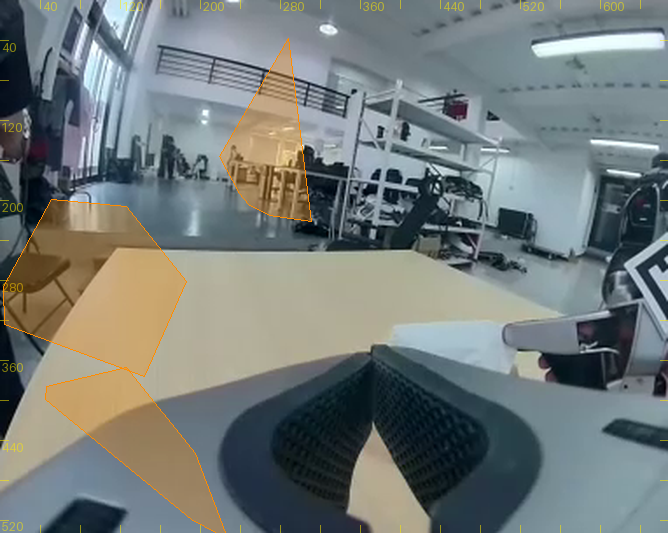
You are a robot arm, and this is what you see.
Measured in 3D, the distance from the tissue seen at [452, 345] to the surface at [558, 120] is 18 feet.
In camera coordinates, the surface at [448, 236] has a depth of 11 feet.
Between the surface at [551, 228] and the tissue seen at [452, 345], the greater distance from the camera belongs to the surface at [551, 228].
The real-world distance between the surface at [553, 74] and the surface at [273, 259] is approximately 13 feet.
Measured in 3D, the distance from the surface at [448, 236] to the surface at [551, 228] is 12 feet.
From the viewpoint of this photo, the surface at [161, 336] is 1 foot away.
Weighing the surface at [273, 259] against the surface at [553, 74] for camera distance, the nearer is the surface at [273, 259].
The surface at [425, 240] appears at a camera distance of 9 feet.
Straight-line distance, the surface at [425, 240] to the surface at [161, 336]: 9 feet.
